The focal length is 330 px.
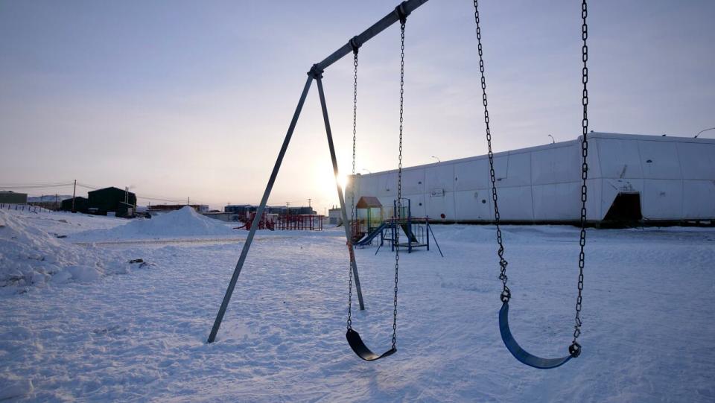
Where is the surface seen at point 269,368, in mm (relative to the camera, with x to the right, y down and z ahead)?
(-964, 1823, 3578)

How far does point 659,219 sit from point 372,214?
20183mm

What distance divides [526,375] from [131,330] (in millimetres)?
5176

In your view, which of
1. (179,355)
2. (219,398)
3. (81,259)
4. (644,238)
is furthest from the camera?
(644,238)

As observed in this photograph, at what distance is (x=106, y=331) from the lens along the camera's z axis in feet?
15.1

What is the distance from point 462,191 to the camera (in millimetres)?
25328

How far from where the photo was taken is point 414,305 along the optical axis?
19.8 ft

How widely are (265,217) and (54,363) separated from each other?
33189mm

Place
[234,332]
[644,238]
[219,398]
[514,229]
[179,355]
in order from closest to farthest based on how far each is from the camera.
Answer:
[219,398] < [179,355] < [234,332] < [644,238] < [514,229]

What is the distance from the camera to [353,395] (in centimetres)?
300

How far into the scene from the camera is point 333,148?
5879 mm

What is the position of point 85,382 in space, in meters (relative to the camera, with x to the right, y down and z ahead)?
(-2.68, 1.78, 3.23)

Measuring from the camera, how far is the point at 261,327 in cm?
488

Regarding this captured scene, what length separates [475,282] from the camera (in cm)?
808

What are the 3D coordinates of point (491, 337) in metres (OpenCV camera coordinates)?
(1.83, 1.84, 4.46)

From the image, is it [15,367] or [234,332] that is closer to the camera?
[15,367]

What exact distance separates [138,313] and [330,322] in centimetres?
323

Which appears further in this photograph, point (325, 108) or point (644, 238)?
point (644, 238)

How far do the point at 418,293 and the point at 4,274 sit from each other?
29.2 feet

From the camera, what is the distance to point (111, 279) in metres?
8.18

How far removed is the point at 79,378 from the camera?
10.9 feet

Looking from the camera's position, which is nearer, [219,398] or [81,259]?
[219,398]

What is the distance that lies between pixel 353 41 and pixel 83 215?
47420 millimetres
